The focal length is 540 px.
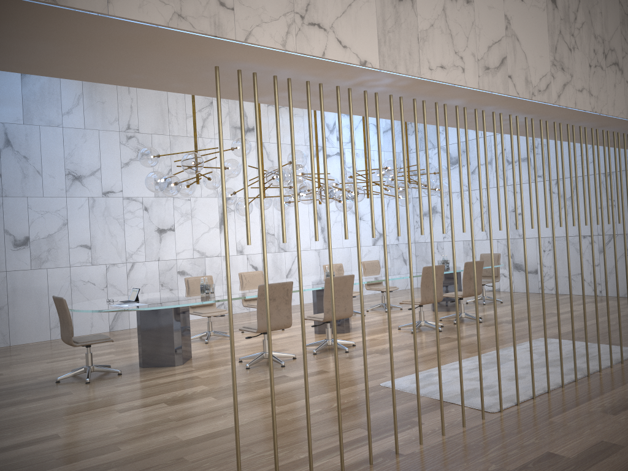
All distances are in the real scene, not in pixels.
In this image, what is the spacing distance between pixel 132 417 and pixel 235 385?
234cm

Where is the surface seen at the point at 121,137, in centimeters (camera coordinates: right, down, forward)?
(-366, -186, 1035)

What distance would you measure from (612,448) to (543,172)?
240 centimetres

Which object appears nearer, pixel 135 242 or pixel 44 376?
pixel 44 376

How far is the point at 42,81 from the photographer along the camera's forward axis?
9.55 meters

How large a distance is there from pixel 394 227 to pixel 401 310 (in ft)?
14.3

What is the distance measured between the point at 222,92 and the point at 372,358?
160 inches

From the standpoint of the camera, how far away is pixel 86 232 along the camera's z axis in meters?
9.90

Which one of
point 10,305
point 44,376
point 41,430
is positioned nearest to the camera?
point 41,430

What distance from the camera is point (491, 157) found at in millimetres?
13085

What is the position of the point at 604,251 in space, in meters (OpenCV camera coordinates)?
(2.97, 0.17, 5.56)

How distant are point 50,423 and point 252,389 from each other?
185 centimetres

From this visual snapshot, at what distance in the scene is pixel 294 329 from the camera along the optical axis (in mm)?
9180

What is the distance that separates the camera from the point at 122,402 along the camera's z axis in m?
5.30

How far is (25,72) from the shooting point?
3.03 meters

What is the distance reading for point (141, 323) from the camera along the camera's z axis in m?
6.82

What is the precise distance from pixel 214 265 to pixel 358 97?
7.98m

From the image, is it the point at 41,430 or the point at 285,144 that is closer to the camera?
the point at 41,430

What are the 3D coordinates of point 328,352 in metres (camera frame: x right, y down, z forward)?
(0.19, 1.53, 7.12)

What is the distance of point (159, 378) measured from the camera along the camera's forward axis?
6.23m

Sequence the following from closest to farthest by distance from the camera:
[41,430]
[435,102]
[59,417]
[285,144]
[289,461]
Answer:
[289,461] < [435,102] < [41,430] < [59,417] < [285,144]

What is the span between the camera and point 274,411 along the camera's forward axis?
3091 mm
